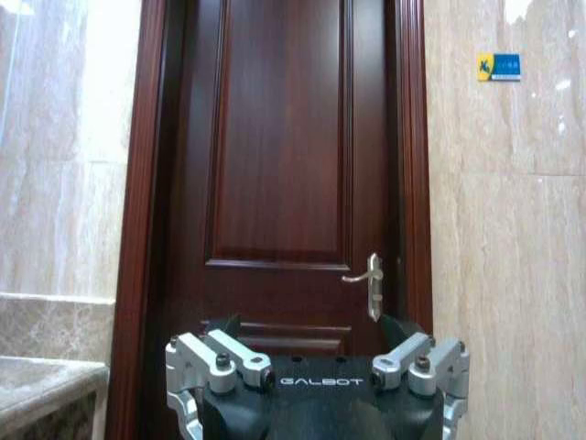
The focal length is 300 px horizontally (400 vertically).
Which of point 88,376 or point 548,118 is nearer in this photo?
point 88,376

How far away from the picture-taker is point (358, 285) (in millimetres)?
872

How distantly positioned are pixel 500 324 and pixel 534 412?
171mm

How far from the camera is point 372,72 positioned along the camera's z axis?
0.959m

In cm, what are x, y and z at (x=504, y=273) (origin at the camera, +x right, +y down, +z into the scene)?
(53.5, 10.6, 77.3)

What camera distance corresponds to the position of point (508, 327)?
0.755 meters

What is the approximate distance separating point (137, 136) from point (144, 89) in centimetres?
10.7

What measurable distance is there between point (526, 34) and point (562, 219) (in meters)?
0.409

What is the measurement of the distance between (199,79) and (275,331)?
650 mm

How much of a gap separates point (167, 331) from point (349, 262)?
0.556 m

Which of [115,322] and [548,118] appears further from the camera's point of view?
[548,118]

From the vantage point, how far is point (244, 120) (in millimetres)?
954

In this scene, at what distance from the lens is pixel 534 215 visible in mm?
790

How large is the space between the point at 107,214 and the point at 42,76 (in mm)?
397

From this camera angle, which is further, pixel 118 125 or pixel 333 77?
pixel 333 77

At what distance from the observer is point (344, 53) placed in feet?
3.200

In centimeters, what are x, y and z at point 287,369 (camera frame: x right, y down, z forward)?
(-0.5, 5.0, 13.3)

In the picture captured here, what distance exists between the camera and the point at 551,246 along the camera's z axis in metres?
0.778

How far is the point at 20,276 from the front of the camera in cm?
80.4

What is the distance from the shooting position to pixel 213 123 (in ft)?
3.130

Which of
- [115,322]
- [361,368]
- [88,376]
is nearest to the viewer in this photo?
[361,368]

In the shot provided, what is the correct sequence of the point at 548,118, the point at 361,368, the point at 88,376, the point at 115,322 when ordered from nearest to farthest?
the point at 361,368 < the point at 88,376 < the point at 115,322 < the point at 548,118

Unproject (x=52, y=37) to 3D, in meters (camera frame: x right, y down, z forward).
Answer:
(-0.752, -0.417, 0.909)
